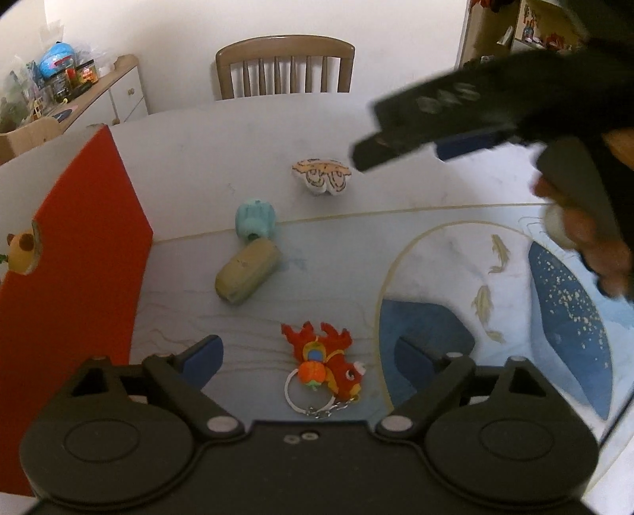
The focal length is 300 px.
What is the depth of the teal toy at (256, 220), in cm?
21.8
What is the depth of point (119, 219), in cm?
16.4
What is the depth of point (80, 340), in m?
0.107
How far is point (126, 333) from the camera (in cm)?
16.0
